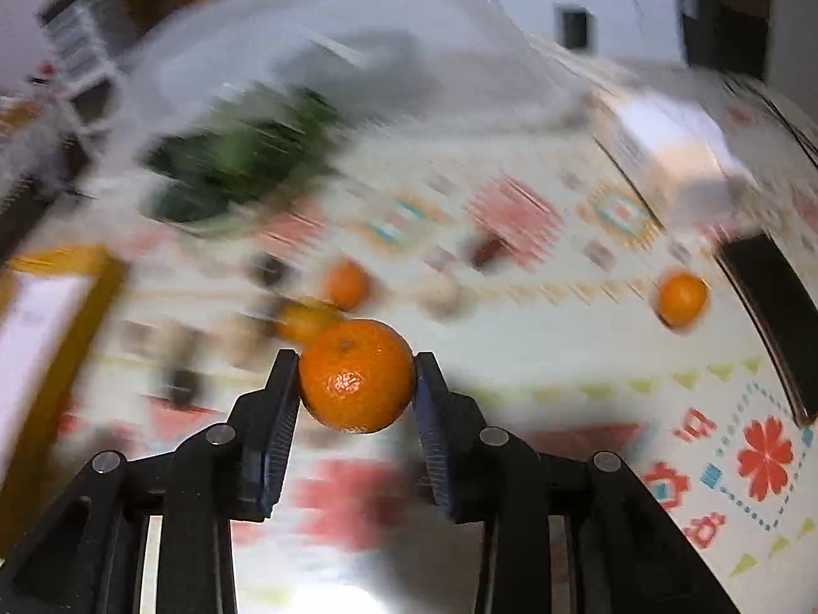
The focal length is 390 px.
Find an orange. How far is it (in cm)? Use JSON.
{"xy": [356, 373], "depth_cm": 10.1}
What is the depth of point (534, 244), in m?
0.251
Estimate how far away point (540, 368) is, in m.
0.189
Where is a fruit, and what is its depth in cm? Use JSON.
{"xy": [345, 285], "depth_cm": 23.2}
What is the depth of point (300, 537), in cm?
15.5
